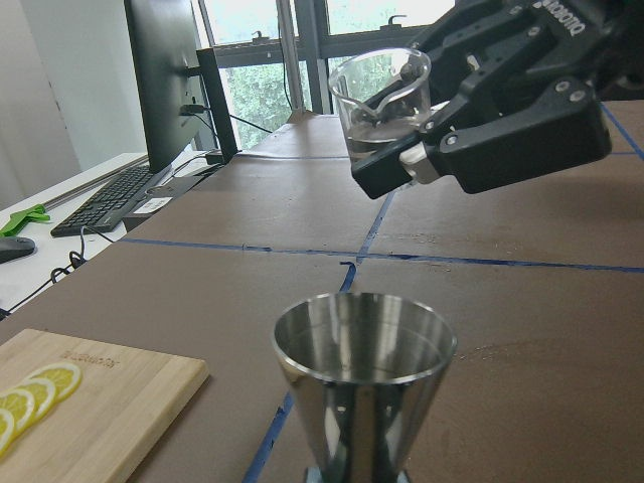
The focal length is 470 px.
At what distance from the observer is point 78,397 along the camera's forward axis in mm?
407

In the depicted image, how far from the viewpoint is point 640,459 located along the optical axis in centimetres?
31.4

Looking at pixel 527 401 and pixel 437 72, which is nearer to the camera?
pixel 437 72

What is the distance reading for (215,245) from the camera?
68.9 cm

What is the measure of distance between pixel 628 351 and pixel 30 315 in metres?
0.644

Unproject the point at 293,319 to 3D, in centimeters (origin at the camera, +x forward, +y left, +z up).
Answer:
(21.4, 1.3, -3.5)

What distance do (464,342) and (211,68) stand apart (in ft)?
2.959

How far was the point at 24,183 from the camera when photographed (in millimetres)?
2299

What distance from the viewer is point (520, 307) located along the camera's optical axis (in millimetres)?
475

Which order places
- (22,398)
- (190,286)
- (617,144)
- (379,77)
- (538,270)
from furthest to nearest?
(617,144), (190,286), (538,270), (22,398), (379,77)

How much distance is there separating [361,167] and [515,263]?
0.380m

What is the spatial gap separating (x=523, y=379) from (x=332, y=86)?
29.7cm

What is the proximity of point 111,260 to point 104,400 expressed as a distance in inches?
12.99

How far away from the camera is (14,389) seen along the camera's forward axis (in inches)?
15.97

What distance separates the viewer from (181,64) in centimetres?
105.0

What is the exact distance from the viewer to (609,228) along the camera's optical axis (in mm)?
593

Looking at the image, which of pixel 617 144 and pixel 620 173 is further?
pixel 617 144

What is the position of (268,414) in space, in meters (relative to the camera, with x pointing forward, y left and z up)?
(0.390, 0.045, -0.142)

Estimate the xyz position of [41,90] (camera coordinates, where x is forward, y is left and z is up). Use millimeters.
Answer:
(2034, 1226, 673)

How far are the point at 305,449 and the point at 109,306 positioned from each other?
1.102 ft

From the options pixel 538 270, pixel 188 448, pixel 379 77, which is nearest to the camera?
pixel 379 77

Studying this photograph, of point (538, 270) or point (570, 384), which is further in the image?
point (538, 270)

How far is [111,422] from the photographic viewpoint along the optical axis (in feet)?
1.239
